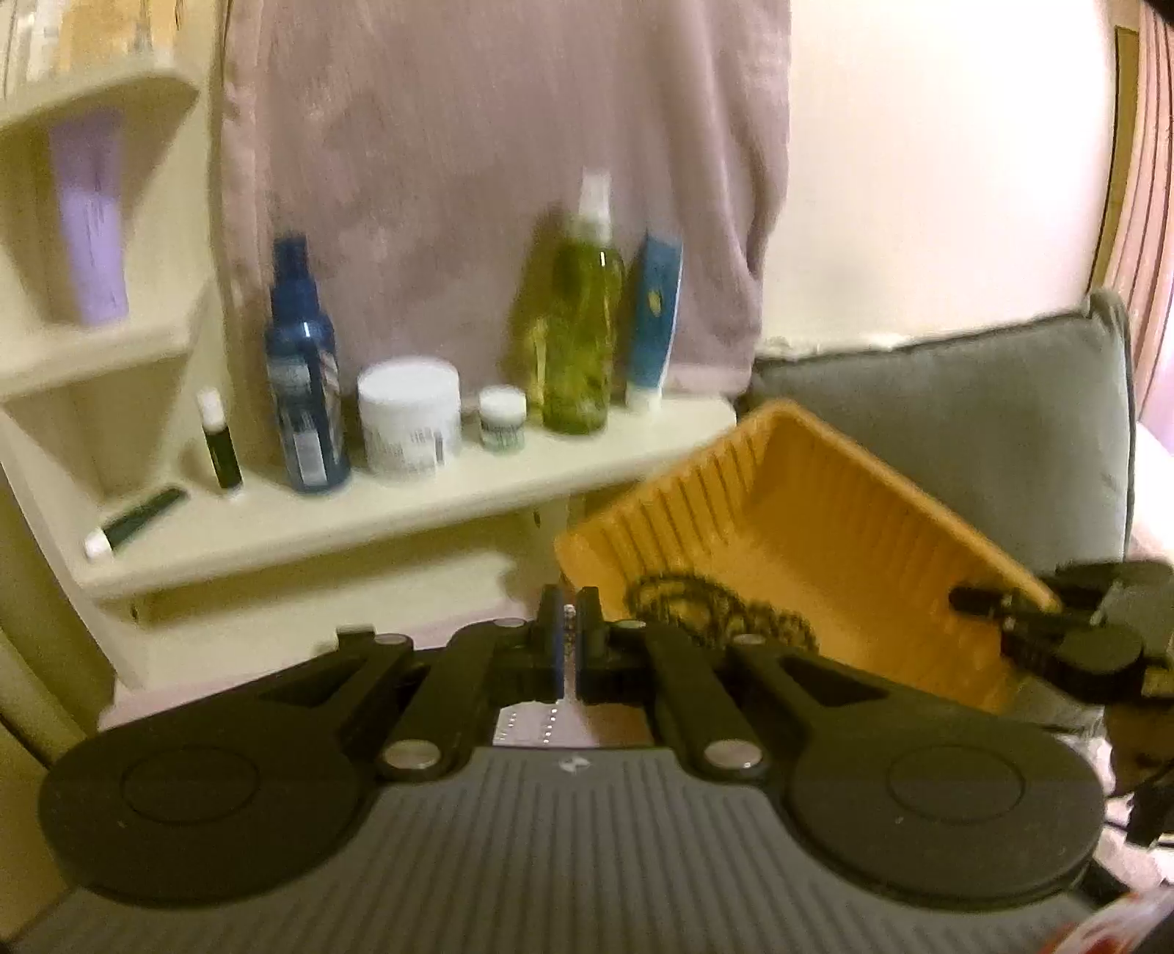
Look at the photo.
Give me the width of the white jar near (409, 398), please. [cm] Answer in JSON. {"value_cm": 6.0}
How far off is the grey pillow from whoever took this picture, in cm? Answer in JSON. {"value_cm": 32.3}
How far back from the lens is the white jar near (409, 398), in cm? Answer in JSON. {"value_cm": 30.3}
